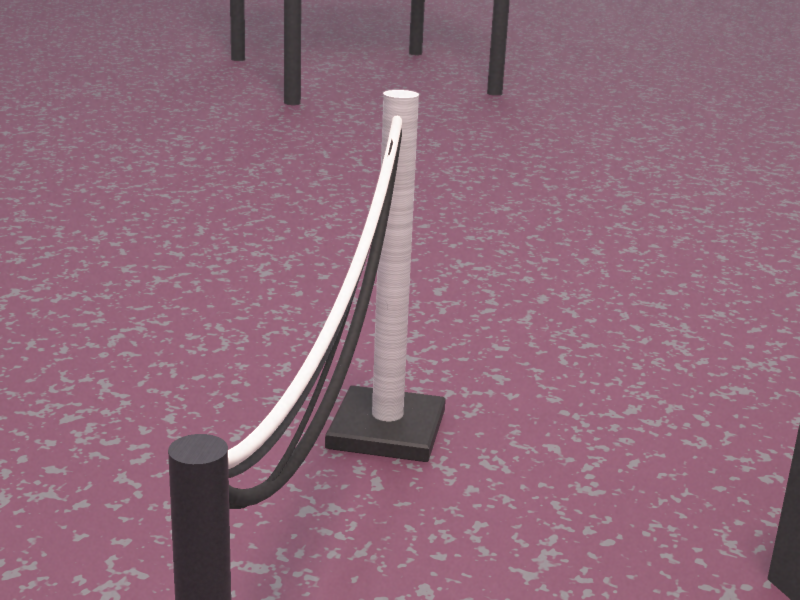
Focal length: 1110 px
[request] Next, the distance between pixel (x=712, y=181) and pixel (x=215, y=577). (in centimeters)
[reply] They're about 126.1 cm apart.
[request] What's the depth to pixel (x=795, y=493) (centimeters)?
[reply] Its depth is about 68.5 cm.
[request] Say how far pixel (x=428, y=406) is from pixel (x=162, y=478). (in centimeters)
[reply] About 21.5 cm, straight-line.
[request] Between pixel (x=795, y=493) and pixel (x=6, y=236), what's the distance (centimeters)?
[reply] About 89.8 cm, straight-line.
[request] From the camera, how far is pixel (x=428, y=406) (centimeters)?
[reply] Roughly 88.3 cm from the viewpoint.
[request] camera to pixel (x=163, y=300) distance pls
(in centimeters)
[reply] Maybe 109.2 cm.
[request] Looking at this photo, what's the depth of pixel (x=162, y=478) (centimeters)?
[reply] About 79.9 cm.
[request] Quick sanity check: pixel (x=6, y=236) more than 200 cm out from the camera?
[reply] no
